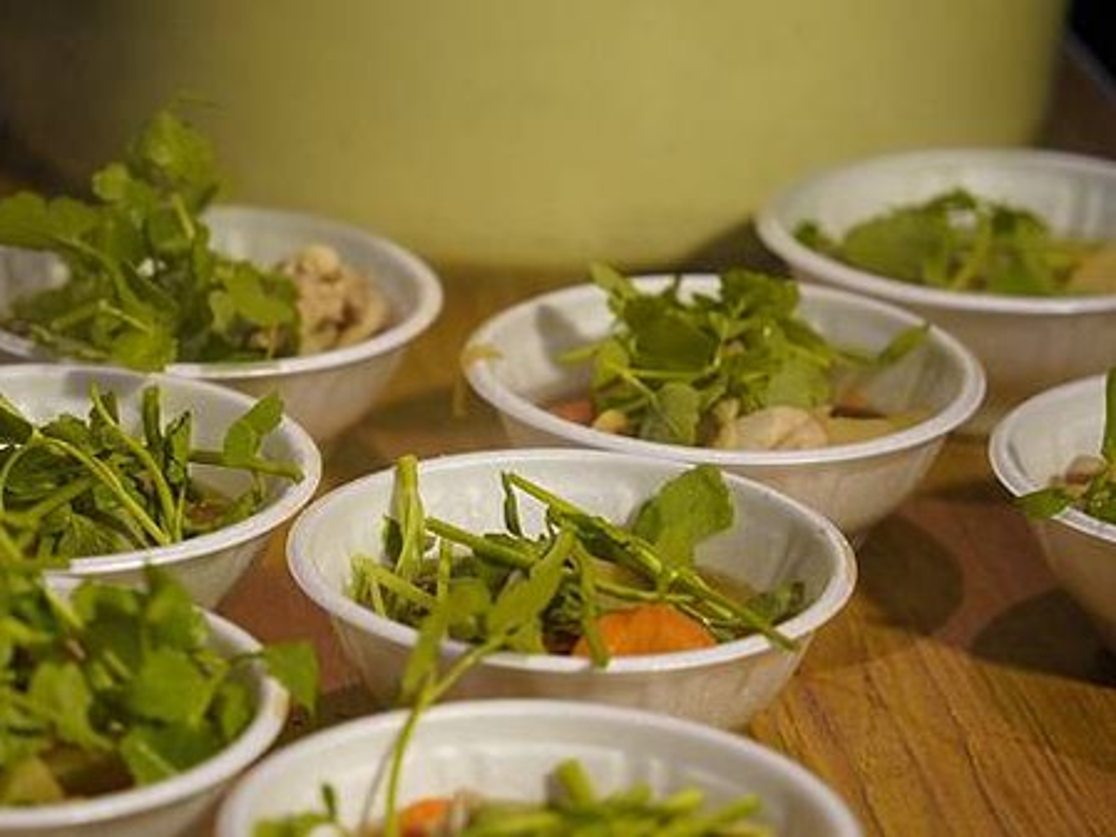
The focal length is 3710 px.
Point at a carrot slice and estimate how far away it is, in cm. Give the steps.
Pixel: (647, 632)
Edges: (572, 646), (704, 629)
Size in pixels = sqrt((704 - 572)^2 + (646 - 629)^2) = 133 px
Real size: about 2.8 cm
Depth = focal length * real size / size in pixels = 3710 * 2.8 / 133 = 78.1 cm
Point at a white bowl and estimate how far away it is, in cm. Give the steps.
Pixel: (612, 495)
Edges: (289, 550), (841, 604)
Size in pixels = sqrt((841 - 289)^2 + (604 - 550)^2) = 555 px
Real size: about 12.0 cm
Depth = focal length * real size / size in pixels = 3710 * 12.0 / 555 = 80.2 cm
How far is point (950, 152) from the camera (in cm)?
107.8
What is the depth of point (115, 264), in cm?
91.6
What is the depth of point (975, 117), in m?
1.09
